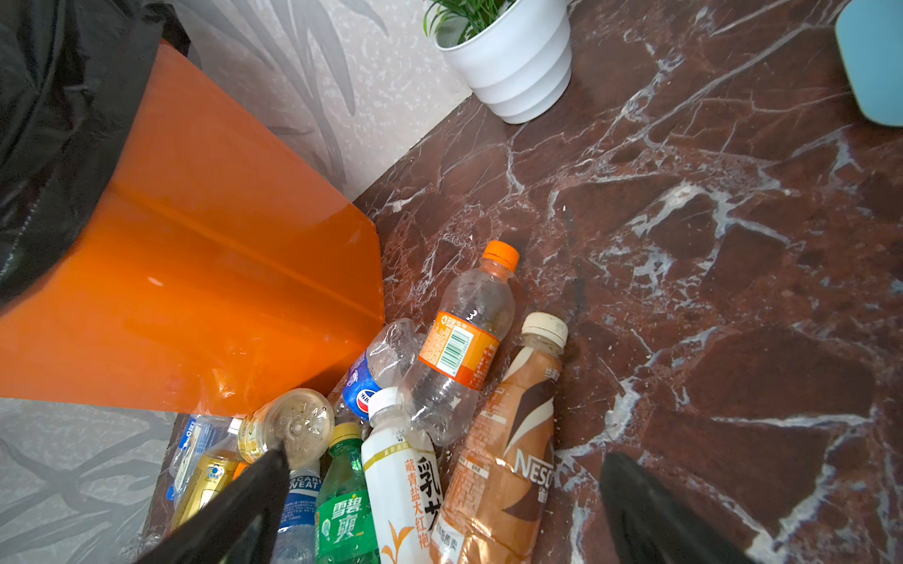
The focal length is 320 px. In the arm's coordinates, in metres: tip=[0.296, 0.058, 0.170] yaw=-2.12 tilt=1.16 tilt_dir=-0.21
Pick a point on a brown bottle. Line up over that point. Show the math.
Brown bottle: pixel (487, 523)
Going straight down, the gripper lands at: (591, 484)
Gap right in the picture ≈ -0.045 m
Gap up in the picture ≈ -0.018 m
Picture right, in the arm's axes = (cos(yaw), sin(yaw)) = (cos(-2.12), sin(-2.12)) = (-0.522, -0.853)
Picture up, in the arm's axes = (-sin(yaw), cos(yaw)) = (0.853, -0.522)
Move = gap right · picture right + gap up · picture up = -0.045 · (-0.522, -0.853) + (-0.018) · (0.853, -0.522) = (0.008, 0.048) m
Target = tip + move = (0.296, 0.058) + (0.008, 0.048) = (0.304, 0.106) m
Distance to move = √(0.008² + 0.048²) = 0.049 m
Already lined up (within 0.02 m)? 0.049 ≥ 0.02, so no
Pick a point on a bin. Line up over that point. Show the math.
Bin: pixel (208, 300)
Going straight down, the gripper lands at: (591, 484)
Gap right in the picture ≈ -0.202 m
Gap up in the picture ≈ 0.114 m
Picture right, in the arm's axes = (cos(yaw), sin(yaw)) = (cos(-2.12), sin(-2.12)) = (-0.522, -0.853)
Picture up, in the arm's axes = (-sin(yaw), cos(yaw)) = (0.853, -0.522)
Move = gap right · picture right + gap up · picture up = -0.202 · (-0.522, -0.853) + 0.114 · (0.853, -0.522) = (0.203, 0.113) m
Target = tip + move = (0.296, 0.058) + (0.203, 0.113) = (0.499, 0.171) m
Distance to move = √(0.203² + 0.113²) = 0.232 m
Already lined up (within 0.02 m)? 0.232 ≥ 0.02, so no
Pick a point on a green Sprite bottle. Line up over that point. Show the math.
Green Sprite bottle: pixel (346, 533)
Going straight down, the gripper lands at: (591, 484)
Gap right in the picture ≈ -0.166 m
Gap up in the picture ≈ -0.026 m
Picture right, in the arm's axes = (cos(yaw), sin(yaw)) = (cos(-2.12), sin(-2.12)) = (-0.522, -0.853)
Picture up, in the arm's axes = (-sin(yaw), cos(yaw)) = (0.853, -0.522)
Move = gap right · picture right + gap up · picture up = -0.166 · (-0.522, -0.853) + (-0.026) · (0.853, -0.522) = (0.064, 0.155) m
Target = tip + move = (0.296, 0.058) + (0.064, 0.155) = (0.360, 0.213) m
Distance to move = √(0.064² + 0.155²) = 0.168 m
Already lined up (within 0.02 m)? 0.168 ≥ 0.02, so no
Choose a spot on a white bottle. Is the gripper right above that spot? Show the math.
White bottle: pixel (396, 449)
Going straight down, the gripper lands at: (591, 484)
Gap right in the picture ≈ -0.121 m
Gap up in the picture ≈ 0.023 m
Picture right, in the arm's axes = (cos(yaw), sin(yaw)) = (cos(-2.12), sin(-2.12)) = (-0.522, -0.853)
Picture up, in the arm's axes = (-sin(yaw), cos(yaw)) = (0.853, -0.522)
Move = gap right · picture right + gap up · picture up = -0.121 · (-0.522, -0.853) + 0.023 · (0.853, -0.522) = (0.083, 0.091) m
Target = tip + move = (0.296, 0.058) + (0.083, 0.091) = (0.379, 0.149) m
Distance to move = √(0.083² + 0.091²) = 0.123 m
Lined up (within 0.02 m)? 0.123 ≥ 0.02, so no
